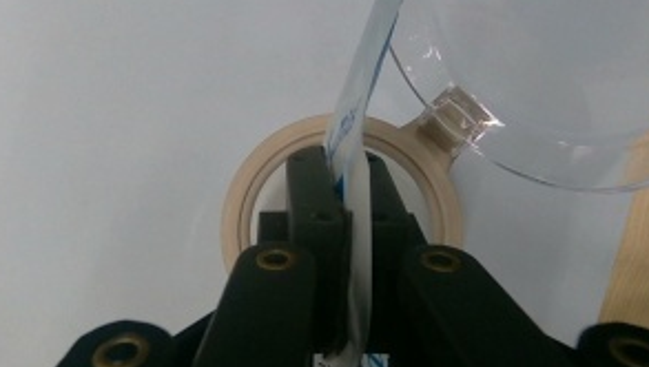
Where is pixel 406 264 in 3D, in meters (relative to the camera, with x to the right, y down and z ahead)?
(0.013, 0.013, 0.079)

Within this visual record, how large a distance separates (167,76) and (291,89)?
69 mm

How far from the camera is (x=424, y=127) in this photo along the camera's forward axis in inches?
6.30

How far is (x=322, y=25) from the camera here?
0.266 metres

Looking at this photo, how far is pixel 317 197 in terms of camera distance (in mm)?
98

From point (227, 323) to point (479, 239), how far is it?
210 mm

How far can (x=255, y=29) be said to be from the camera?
0.872 feet

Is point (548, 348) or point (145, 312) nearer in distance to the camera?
point (548, 348)

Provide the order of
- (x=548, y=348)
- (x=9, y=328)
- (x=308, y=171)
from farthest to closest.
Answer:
(x=9, y=328) > (x=308, y=171) > (x=548, y=348)

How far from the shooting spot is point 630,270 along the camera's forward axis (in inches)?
9.93

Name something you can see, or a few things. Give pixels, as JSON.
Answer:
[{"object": "beige ring", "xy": [251, 191]}, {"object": "clear glass cup", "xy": [583, 56]}]

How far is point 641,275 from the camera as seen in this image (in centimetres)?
25.2

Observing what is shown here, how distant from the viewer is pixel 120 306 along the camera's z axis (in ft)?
0.808

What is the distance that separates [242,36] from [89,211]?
0.127m

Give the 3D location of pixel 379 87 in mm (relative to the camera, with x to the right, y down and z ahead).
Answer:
(29, -51, 261)

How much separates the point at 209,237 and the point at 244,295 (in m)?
0.189

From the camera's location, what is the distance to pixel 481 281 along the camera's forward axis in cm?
7.4

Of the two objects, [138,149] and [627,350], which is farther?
[138,149]
